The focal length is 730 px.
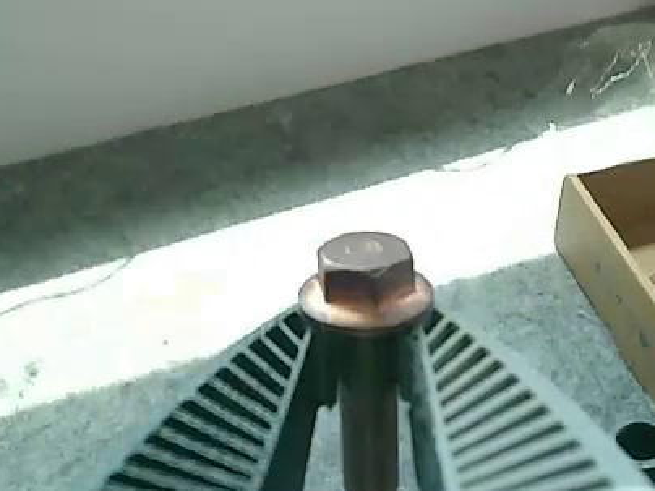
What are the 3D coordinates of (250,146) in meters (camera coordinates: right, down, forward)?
(-0.052, -0.067, 0.495)

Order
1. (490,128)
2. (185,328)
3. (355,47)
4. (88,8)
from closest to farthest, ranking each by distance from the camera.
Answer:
(185,328) → (88,8) → (490,128) → (355,47)

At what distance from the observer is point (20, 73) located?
1.533ft

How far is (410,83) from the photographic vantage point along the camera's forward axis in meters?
0.54

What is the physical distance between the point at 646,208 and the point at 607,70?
0.15 m

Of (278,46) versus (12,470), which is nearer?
(12,470)

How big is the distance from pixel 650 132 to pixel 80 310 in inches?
14.58

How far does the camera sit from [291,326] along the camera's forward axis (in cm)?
12.2

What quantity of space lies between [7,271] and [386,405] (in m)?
0.36

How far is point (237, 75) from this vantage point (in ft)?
1.69

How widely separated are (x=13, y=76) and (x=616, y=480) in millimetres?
467

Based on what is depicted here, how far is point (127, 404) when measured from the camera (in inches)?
14.17

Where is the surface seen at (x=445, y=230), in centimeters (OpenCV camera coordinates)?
(6.9, -0.8, 42.4)

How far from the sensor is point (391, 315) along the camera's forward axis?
11.1 centimetres

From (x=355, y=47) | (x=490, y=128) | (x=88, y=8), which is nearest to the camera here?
(x=88, y=8)

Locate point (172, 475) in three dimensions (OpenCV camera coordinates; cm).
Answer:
(-1.8, 2.8, 9.2)

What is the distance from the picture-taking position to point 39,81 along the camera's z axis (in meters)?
0.47

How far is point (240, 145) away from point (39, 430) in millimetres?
221

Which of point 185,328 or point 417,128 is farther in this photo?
point 417,128

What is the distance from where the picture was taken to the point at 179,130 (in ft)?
1.69

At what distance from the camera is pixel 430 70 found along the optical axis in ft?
1.79

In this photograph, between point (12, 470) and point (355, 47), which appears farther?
point (355, 47)

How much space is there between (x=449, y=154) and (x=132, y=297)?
215mm
